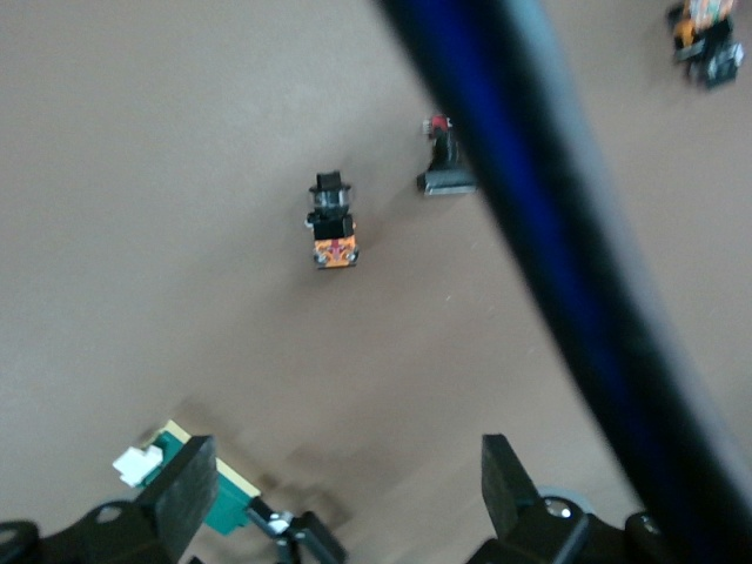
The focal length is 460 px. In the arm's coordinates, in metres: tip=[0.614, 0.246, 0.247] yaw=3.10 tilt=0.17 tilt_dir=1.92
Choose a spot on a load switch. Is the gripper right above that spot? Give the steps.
Load switch: at (228, 503)
Spot straight below the gripper: (345, 275)
Offset right in the picture ≈ -0.119 m
Offset up in the picture ≈ -0.213 m
Picture right, in the arm's axes = (cos(yaw), sin(yaw)) = (cos(3.10), sin(3.10)) = (-0.999, 0.042)
Picture up, in the arm's axes = (-sin(yaw), cos(yaw)) = (-0.042, -0.999)
Move = offset right * picture right + offset up * picture up = -0.119 * (-0.999, 0.042) + (-0.213) * (-0.042, -0.999) = (0.128, 0.208) m
Goal = tip + move = (0.614, 0.246) + (0.128, 0.208) = (0.742, 0.454) m
Distance to move = sqrt(0.128^2 + 0.208^2) = 0.244 m
Lined up (within 0.02 m)? 0.244 >= 0.02, so no
